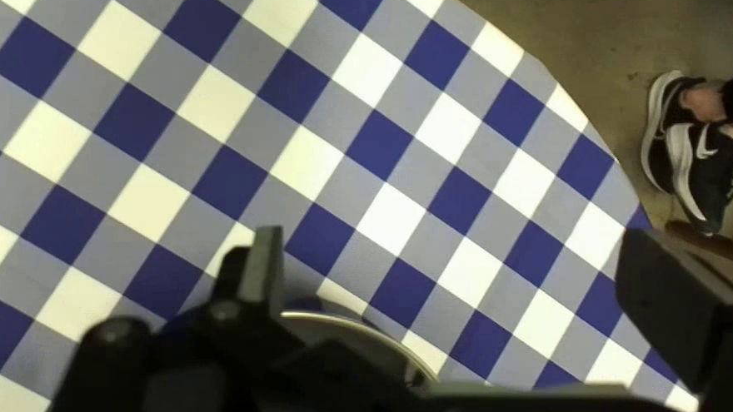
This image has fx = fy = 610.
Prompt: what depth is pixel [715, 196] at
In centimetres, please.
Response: 132.5 cm from the camera.

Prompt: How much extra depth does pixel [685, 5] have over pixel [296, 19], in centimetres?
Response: 99.5 cm farther.

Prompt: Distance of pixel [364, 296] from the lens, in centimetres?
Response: Its depth is about 48.7 cm.

